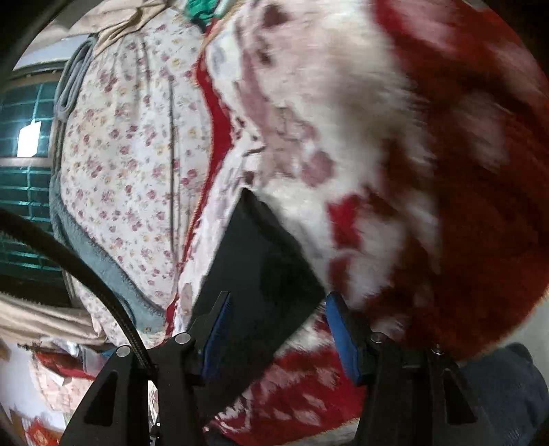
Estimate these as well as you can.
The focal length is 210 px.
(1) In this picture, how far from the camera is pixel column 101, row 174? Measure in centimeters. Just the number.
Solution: 43.4
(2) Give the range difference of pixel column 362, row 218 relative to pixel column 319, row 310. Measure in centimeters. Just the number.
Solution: -3.2
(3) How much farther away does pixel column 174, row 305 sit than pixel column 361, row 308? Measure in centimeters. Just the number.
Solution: 53.1
